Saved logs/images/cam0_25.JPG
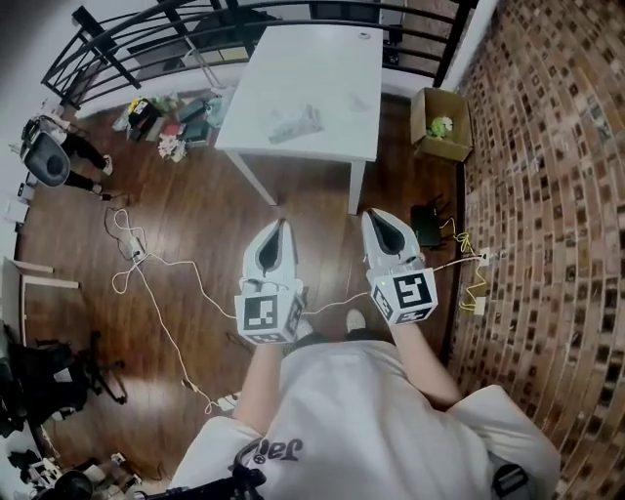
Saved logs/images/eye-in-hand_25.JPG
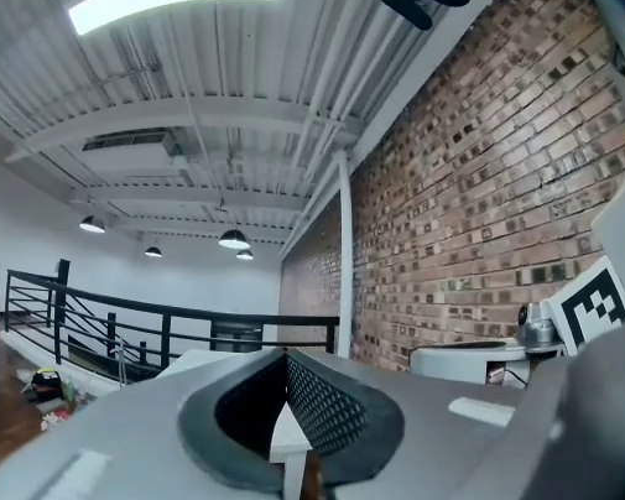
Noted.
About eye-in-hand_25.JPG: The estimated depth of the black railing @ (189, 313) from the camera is one hundred twenty-seven centimetres.
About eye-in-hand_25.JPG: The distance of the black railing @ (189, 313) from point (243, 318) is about forty-five centimetres.
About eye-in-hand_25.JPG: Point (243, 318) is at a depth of one hundred forty-two centimetres.
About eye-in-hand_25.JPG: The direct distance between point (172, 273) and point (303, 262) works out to four hundred forty-four centimetres.
